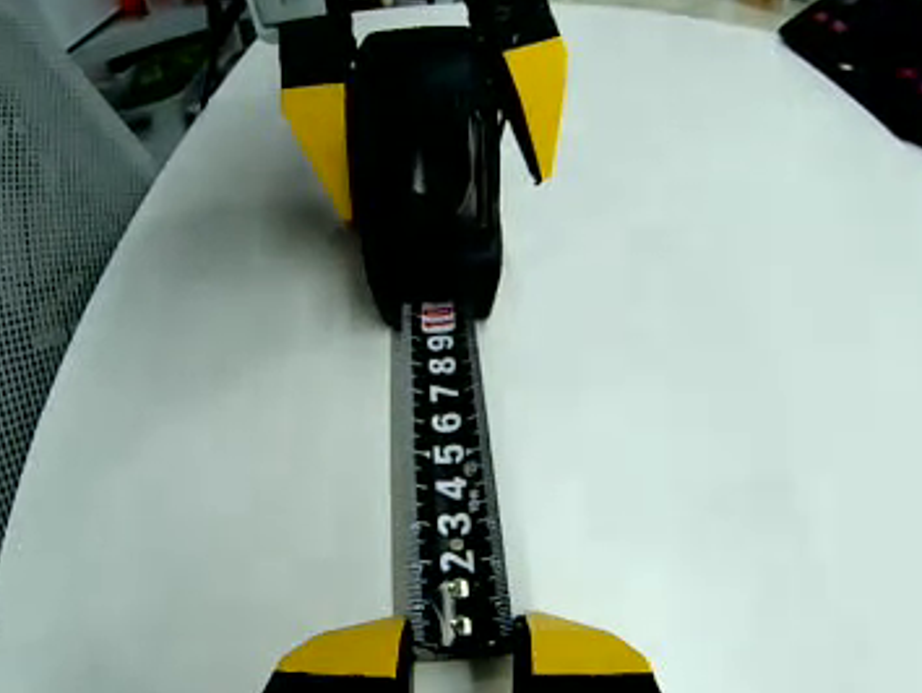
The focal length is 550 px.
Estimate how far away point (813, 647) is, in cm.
11.5
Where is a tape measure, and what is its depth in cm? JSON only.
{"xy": [454, 587], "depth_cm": 12.1}
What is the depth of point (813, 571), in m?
0.130
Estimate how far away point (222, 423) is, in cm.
16.6
